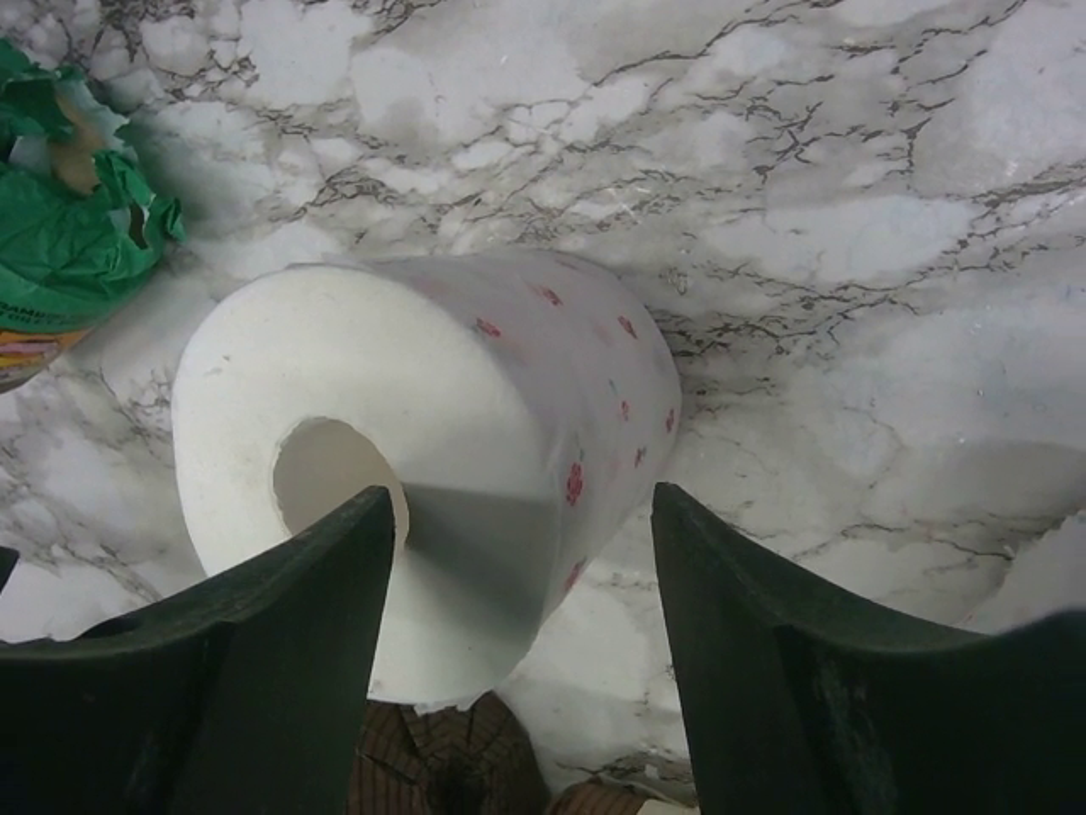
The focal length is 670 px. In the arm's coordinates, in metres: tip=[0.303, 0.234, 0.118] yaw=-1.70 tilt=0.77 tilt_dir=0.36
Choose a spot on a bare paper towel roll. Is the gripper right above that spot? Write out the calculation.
Bare paper towel roll: at (499, 389)
Where the gripper would land: (520, 499)
Gap right in the picture ≈ 0.003 m
Gap up in the picture ≈ 0.028 m
Picture right, in the arm's axes = (cos(yaw), sin(yaw)) = (cos(-1.70), sin(-1.70)) = (-0.129, -0.992)
Picture up, in the arm's axes = (-sin(yaw), cos(yaw)) = (0.992, -0.129)
Move = gap right × picture right + gap up × picture up = 0.003 × (-0.129, -0.992) + 0.028 × (0.992, -0.129) = (0.027, -0.007) m
New position = tip + move = (0.303, 0.234) + (0.027, -0.007) = (0.330, 0.227) m
Distance to move = √(0.027² + (-0.007)²) = 0.028 m
Lined up (within 0.02 m)? 0.028 ≥ 0.02, so no
